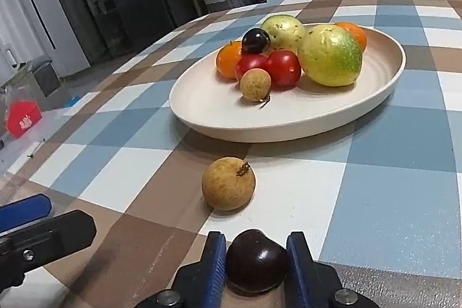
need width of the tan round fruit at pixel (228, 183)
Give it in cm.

2.8 centimetres

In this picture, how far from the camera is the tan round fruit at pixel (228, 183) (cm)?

14.9 centimetres

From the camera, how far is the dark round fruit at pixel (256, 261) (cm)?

11.6 centimetres

